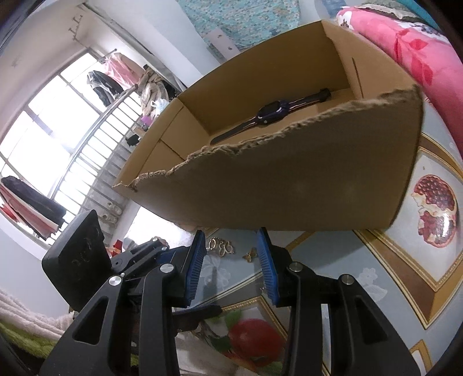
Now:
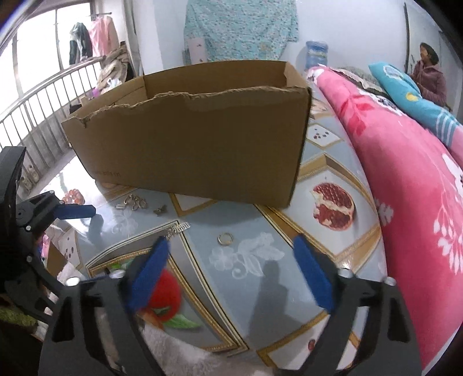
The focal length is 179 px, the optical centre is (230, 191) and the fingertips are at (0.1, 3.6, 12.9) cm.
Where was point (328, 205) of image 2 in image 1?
[431, 211]
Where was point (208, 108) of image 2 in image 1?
[265, 159]
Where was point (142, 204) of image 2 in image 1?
[229, 249]
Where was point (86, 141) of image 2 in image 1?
[145, 199]
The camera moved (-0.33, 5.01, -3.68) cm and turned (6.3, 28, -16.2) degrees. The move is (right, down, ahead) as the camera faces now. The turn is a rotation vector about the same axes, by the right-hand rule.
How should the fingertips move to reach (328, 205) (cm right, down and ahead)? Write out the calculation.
Match in image 1: (431, 211)
Lens distortion: too large to triangulate
Depth: about 16.5 cm
Right of the camera: about 10.1 cm
Down from the camera: about 1.4 cm
From the fingertips = (right, down, depth) - fingertips = (10.1, 1.4, 16.5) - (0.1, 3.6, 12.9) = (10.0, -2.2, 3.6) cm
Between the fingers? no
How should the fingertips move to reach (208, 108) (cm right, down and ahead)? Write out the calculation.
Match in image 1: (265, 159)
Lens distortion: too large to triangulate
Depth: about 11.0 cm
Right of the camera: about -1.4 cm
Down from the camera: about -5.5 cm
From the fingertips = (right, down, depth) - fingertips = (-1.4, -5.5, 11.0) - (0.1, 3.6, 12.9) = (-1.5, -9.1, -1.9) cm
Between the fingers? no
